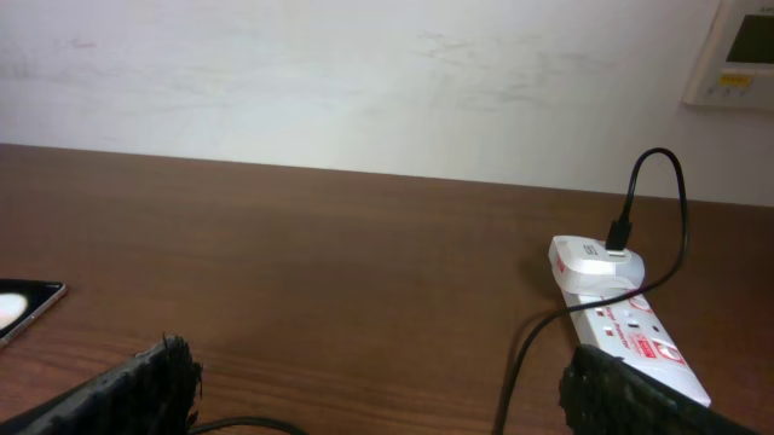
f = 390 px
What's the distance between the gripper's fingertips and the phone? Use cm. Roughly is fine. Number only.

41

